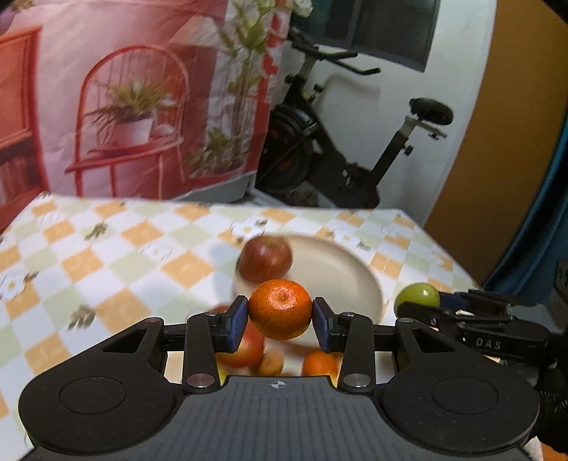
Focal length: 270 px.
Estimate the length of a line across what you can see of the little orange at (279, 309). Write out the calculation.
Physical span ≈ 3.5 cm
Opposite edges: (279, 279), (279, 339)
Span in pixels = 339 - 279 = 60 px
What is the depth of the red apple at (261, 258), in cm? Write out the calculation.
Physical span ≈ 6.8 cm
Opposite edges: (237, 264), (291, 252)
Span in pixels = sqrt((291 - 237)^2 + (264 - 252)^2) = 55 px
Depth = focal length * physical span / span in pixels = 270 * 6.8 / 55 = 33.4 cm
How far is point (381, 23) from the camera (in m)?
1.071
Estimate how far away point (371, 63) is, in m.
1.147
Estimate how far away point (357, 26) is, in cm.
116.2
